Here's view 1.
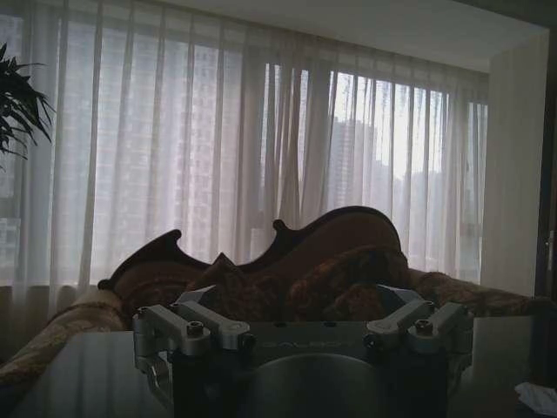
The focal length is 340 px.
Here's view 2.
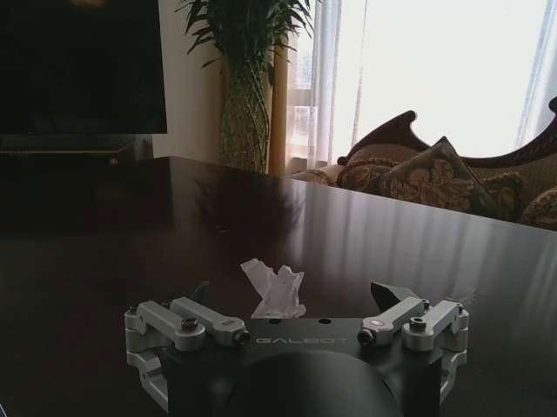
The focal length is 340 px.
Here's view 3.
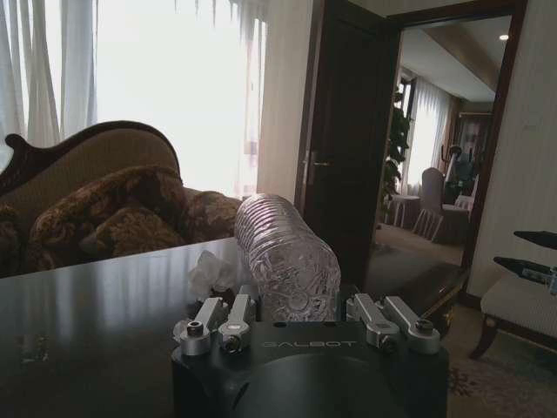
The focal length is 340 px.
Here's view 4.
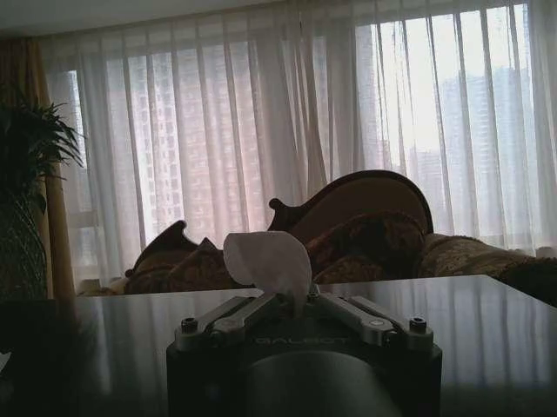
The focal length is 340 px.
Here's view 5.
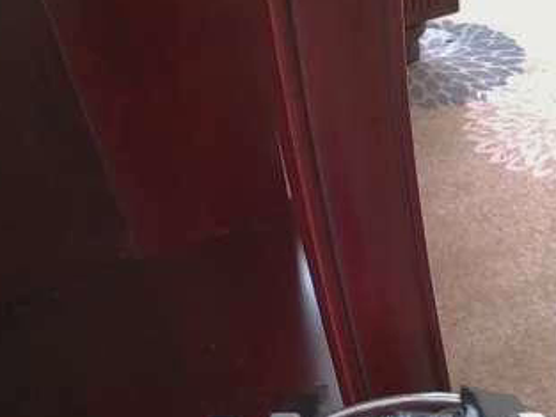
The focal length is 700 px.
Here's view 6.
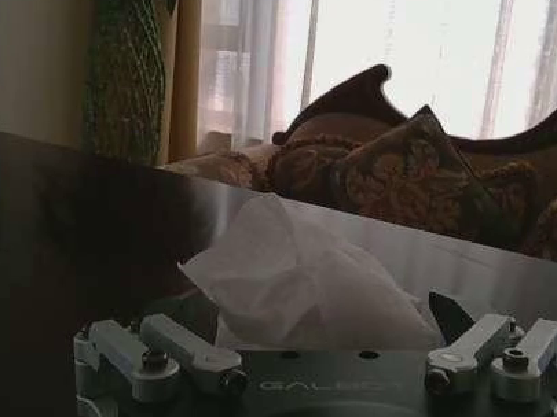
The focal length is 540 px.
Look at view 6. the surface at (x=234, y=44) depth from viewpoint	2.56 meters
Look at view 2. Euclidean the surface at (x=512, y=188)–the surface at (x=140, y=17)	2.13 meters
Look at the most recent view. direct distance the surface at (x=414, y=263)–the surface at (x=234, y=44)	2.40 meters
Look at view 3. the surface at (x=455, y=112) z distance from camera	4.51 meters
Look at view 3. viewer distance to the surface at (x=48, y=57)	1.96 meters
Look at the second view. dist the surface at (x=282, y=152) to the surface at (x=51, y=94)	1.60 meters
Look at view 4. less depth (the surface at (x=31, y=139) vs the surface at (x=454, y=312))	The surface at (x=454, y=312)
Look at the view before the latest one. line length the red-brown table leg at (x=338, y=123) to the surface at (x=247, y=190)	0.45 meters
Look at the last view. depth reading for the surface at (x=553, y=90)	1.91 meters
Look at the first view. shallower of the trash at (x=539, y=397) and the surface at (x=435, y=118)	The trash at (x=539, y=397)
